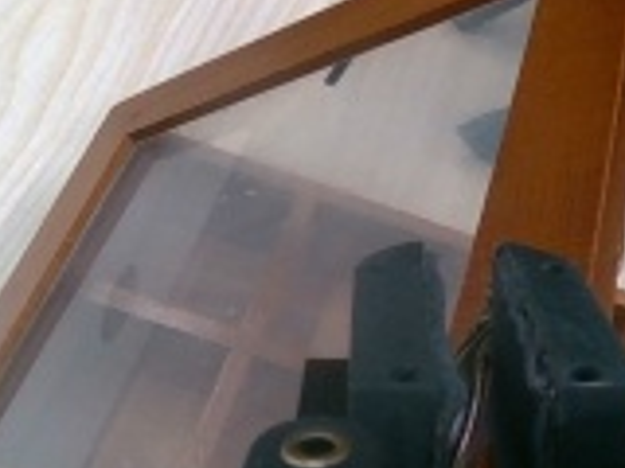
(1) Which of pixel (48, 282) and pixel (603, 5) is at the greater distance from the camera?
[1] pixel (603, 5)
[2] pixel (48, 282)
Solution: [2] pixel (48, 282)
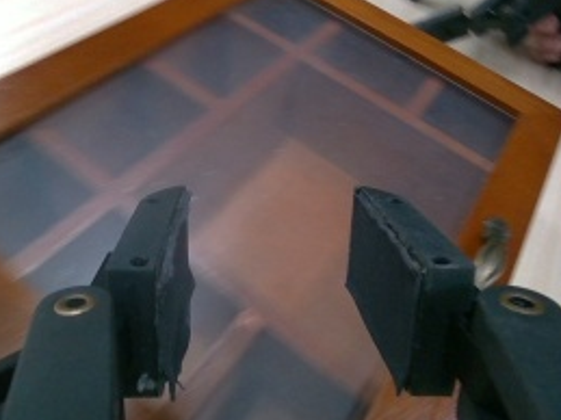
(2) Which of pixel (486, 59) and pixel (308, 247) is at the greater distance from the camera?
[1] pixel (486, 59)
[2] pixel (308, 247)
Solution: [1] pixel (486, 59)
